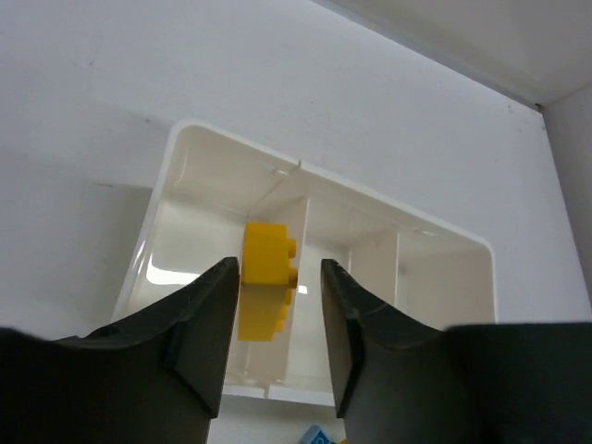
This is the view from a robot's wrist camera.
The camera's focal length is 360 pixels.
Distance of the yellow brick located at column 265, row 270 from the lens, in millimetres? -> 136 millimetres.
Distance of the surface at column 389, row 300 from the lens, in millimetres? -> 282 millimetres.
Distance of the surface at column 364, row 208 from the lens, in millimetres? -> 274 millimetres.
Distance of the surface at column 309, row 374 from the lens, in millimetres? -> 298 millimetres.
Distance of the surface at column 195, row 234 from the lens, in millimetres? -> 283 millimetres.
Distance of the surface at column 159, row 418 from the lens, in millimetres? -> 67 millimetres.
